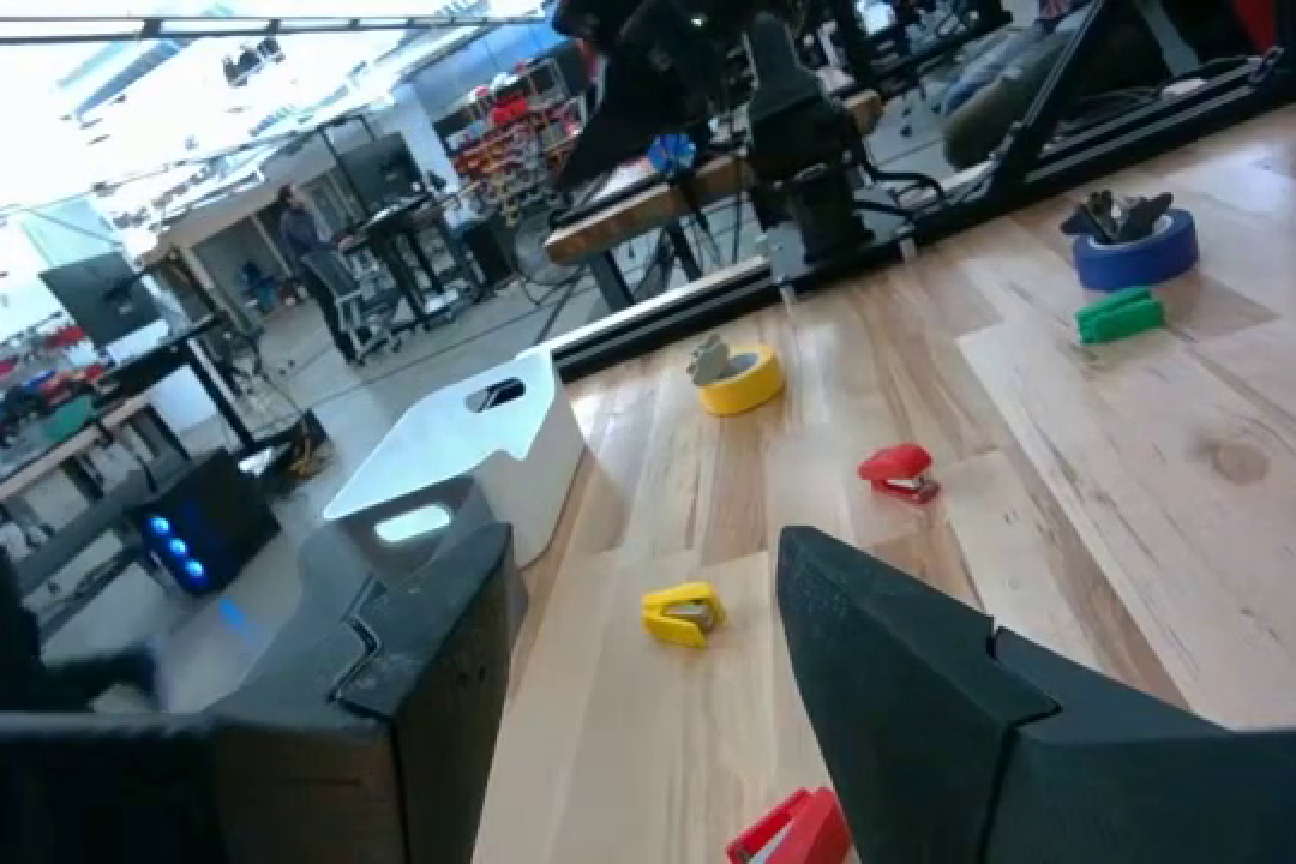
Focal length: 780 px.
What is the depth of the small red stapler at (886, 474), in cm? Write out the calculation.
Actual size ≈ 3.4 cm
Edge pixels: (860, 474), (927, 474)
Apparent size = 927 − 860 = 67 px
Depth = focal length × actual size ÷ apparent size = 780 × 3.4 ÷ 67 = 39.6 cm
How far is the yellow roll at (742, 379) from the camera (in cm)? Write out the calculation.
Actual size ≈ 6.2 cm
Edge pixels: (701, 401), (778, 362)
Apparent size = √((778 − 701)² + (401 − 362)²) = 86 px
Depth = focal length × actual size ÷ apparent size = 780 × 6.2 ÷ 86 = 56.2 cm
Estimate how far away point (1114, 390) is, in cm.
39.4
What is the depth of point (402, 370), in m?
4.730
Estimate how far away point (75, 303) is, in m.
3.520
